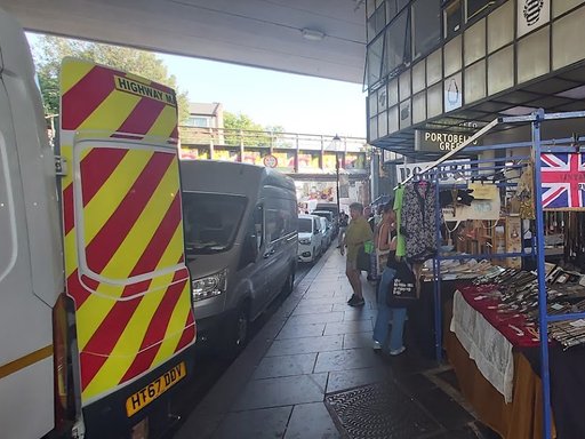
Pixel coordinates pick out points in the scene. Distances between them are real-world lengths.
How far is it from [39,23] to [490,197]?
16438mm

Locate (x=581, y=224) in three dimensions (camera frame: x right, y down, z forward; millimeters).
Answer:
(3906, 70, 5533)

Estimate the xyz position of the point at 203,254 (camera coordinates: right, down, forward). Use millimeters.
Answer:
(-1115, 438, 5056)

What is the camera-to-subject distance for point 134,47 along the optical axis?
17.0m

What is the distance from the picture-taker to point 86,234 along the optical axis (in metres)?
2.28

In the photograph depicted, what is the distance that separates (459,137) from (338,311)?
5.29 metres

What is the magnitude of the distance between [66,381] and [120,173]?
1.19 meters

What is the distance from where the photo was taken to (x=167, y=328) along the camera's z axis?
2.74 m

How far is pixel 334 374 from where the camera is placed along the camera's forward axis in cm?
473

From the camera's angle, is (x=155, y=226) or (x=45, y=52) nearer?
(x=155, y=226)

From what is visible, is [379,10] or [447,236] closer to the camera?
[447,236]

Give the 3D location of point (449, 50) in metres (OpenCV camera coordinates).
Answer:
(3.80, -4.08, 9.84)

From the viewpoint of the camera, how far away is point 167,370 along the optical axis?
2722 millimetres

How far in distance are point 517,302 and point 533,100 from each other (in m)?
6.55

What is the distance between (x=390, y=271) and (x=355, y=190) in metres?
31.6

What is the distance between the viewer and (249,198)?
233 inches

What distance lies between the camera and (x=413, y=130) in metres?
12.0

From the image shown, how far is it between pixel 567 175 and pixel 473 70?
742cm

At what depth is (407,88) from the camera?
12069 mm

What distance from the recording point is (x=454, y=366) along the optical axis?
4.46 metres

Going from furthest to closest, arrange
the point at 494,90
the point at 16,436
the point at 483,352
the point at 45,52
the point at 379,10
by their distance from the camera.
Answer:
1. the point at 45,52
2. the point at 379,10
3. the point at 494,90
4. the point at 483,352
5. the point at 16,436

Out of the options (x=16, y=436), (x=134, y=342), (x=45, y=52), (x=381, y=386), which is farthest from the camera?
(x=45, y=52)
